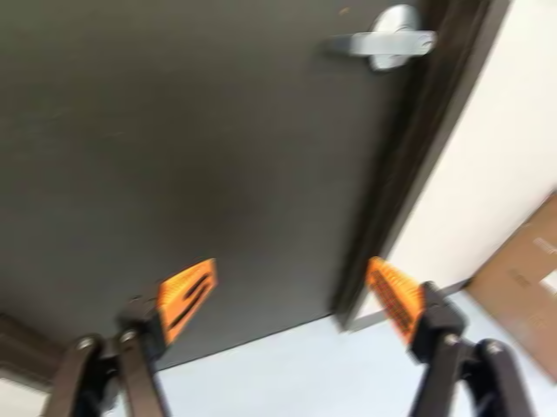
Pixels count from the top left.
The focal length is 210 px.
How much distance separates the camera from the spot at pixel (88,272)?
about 42.5 cm

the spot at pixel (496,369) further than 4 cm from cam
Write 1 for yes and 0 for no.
1

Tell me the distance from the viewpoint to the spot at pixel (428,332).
about 10.9 cm

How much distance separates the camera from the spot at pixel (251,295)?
about 64.9 cm

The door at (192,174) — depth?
about 36.1 cm

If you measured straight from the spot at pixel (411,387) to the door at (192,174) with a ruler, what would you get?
about 99.1 cm

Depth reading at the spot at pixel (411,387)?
about 72.5 cm

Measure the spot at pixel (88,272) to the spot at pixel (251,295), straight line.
about 40.0 cm

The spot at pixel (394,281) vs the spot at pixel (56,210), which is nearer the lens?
the spot at pixel (394,281)

